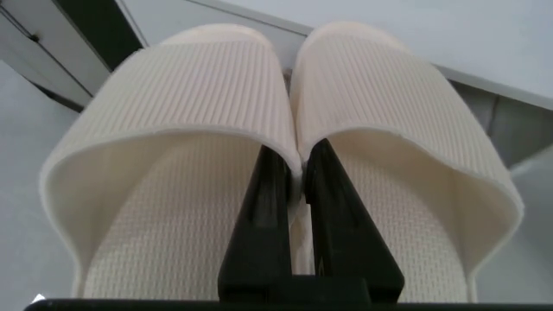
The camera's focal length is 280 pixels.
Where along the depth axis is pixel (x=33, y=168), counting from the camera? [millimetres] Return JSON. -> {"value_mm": 1117}
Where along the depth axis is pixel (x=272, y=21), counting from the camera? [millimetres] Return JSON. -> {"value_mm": 416}
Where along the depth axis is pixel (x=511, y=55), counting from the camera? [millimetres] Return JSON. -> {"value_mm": 350}
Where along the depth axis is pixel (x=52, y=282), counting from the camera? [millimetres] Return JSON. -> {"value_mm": 924}
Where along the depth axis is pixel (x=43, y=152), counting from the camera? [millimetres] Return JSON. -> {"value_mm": 1147}
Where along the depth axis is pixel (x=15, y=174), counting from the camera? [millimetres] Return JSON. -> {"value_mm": 1105}
